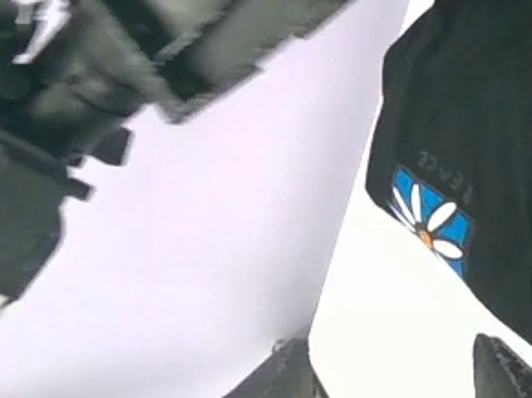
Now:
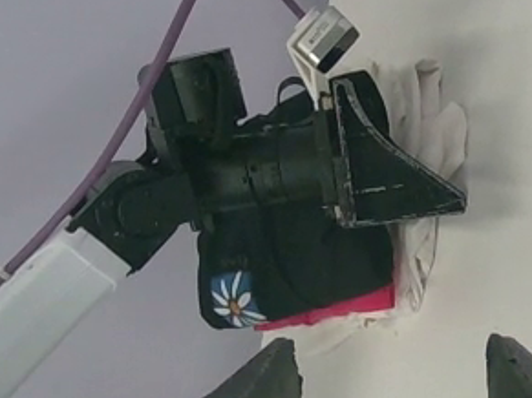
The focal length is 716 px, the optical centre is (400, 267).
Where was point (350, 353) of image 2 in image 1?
hidden
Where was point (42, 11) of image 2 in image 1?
out of view
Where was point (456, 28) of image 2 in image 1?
out of view
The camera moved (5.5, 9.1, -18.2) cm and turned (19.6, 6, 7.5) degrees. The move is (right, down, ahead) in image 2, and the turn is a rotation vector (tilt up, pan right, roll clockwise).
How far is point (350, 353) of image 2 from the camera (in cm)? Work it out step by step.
In image 1: hidden, so can't triangulate
Depth ≈ 71.3 cm
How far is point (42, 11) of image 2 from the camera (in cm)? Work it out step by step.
In image 1: out of view, so can't triangulate
Depth ≈ 77.8 cm
